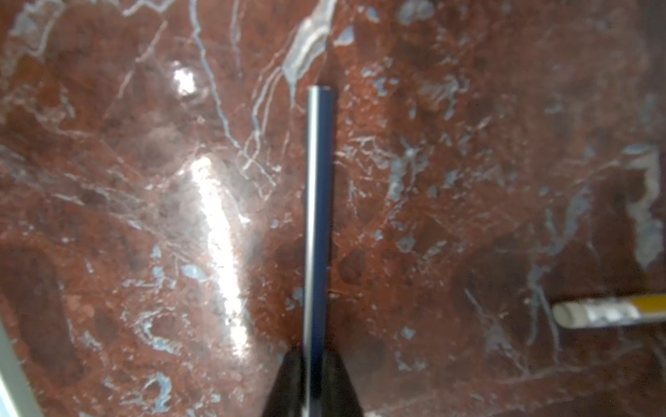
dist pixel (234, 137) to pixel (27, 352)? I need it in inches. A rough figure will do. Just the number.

4

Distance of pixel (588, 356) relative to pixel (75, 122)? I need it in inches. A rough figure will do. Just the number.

7

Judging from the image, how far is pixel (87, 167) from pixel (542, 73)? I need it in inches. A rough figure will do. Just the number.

5

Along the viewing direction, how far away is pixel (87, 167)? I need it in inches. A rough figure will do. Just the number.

3

